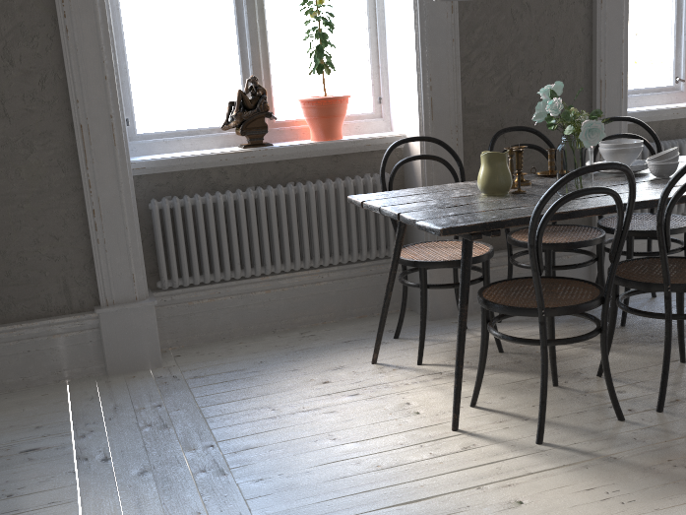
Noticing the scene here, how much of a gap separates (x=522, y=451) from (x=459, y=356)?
39 cm

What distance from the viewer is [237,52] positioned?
4.23 m

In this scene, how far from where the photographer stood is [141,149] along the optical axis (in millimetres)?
4125

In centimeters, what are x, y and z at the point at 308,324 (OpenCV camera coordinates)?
(-17, 34, 436)

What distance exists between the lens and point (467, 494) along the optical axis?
8.41 feet

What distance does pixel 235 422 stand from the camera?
10.6ft

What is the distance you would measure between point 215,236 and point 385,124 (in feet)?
3.58

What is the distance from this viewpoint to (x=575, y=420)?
301 centimetres

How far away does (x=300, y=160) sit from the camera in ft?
13.9

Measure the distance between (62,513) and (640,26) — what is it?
8.10m

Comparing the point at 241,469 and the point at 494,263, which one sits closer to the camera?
the point at 241,469

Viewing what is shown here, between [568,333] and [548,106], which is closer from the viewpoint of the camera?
[548,106]

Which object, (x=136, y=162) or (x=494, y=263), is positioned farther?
(x=494, y=263)

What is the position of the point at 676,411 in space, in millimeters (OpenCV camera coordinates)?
(1174, 540, 3035)

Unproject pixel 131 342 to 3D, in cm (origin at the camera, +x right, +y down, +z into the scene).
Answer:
(-93, 37, 384)

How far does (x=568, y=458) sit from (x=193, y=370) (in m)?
1.76

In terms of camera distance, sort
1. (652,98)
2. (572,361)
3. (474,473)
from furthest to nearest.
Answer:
(652,98) > (572,361) > (474,473)

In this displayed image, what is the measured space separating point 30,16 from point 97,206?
0.79 metres

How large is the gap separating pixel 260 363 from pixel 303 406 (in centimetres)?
57

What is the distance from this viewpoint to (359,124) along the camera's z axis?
4445 mm

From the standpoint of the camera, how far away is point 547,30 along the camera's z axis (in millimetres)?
4281

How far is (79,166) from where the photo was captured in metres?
3.70

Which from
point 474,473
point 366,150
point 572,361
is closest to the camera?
point 474,473
